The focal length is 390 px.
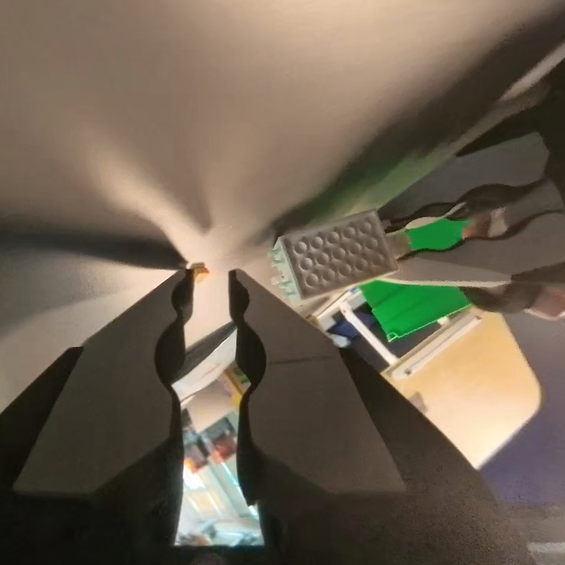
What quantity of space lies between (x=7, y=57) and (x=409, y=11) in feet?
0.32

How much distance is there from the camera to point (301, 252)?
0.19m

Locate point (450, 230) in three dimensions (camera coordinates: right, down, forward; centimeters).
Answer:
(18.1, -5.6, 49.0)

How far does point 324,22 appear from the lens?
0.290 feet

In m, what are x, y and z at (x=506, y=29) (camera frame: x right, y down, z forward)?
(0.075, -0.088, 0.162)

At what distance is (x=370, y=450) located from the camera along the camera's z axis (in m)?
0.07

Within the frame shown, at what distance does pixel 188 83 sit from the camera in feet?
0.25

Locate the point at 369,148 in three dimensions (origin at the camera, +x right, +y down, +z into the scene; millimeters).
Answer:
(32, -54, 172)

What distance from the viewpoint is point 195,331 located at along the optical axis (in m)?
0.25

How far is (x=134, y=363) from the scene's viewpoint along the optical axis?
0.09 meters

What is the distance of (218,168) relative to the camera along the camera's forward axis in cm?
10.7

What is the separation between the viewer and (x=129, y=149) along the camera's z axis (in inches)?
3.07

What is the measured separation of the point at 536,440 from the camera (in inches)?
66.55
